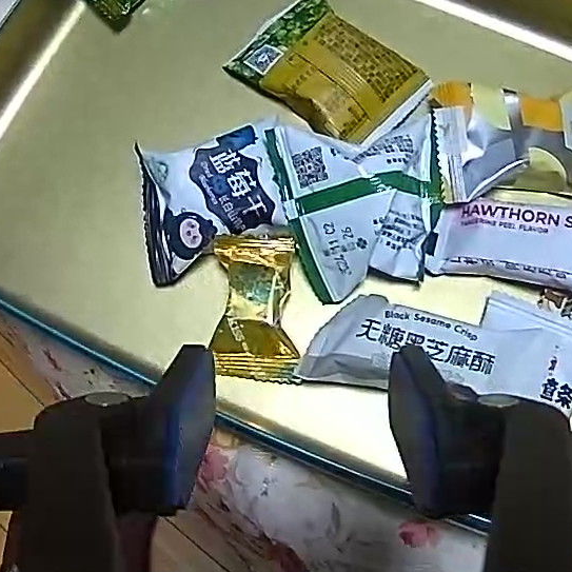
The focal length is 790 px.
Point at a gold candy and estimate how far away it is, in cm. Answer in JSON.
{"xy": [256, 307], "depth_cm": 25.9}
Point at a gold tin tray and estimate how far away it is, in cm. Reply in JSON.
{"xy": [45, 85], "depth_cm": 31.6}
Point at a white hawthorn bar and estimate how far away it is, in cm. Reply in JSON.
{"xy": [514, 245], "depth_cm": 26.6}
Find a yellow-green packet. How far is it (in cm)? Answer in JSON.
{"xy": [330, 70], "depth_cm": 30.0}
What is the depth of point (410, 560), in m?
0.234
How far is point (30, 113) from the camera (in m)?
0.311
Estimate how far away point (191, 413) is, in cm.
11.5
